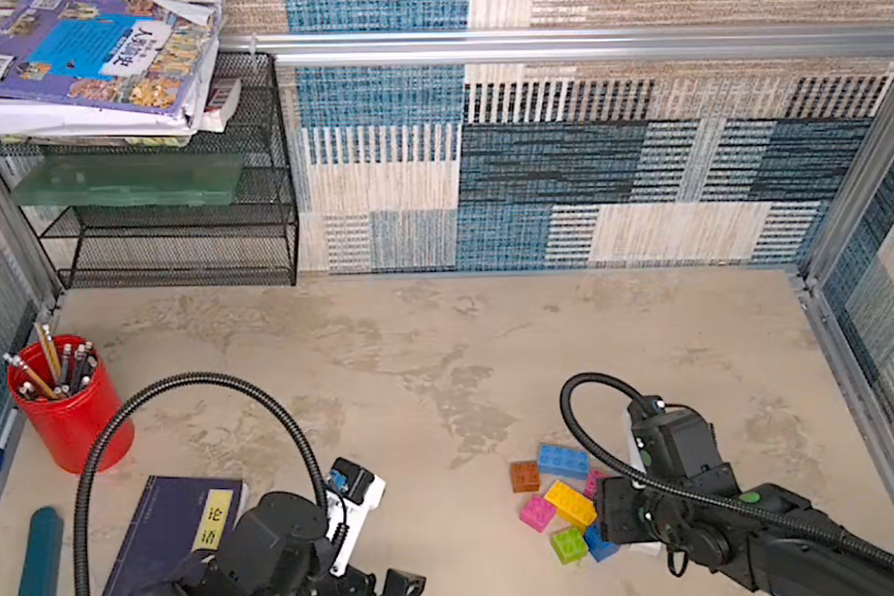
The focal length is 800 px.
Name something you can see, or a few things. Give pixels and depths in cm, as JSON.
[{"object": "black wire shelf rack", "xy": [219, 202], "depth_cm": 96.2}]
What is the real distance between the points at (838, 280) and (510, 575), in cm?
71.4
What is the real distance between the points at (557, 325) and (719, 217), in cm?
29.8
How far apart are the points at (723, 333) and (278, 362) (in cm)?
64.4
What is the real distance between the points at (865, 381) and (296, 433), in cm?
90.1
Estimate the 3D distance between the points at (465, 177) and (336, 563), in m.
0.643
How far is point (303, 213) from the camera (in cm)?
117.9
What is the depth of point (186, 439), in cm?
105.7
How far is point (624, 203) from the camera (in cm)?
119.0
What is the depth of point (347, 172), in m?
1.133
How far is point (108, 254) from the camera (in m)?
1.210
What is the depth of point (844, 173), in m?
1.138
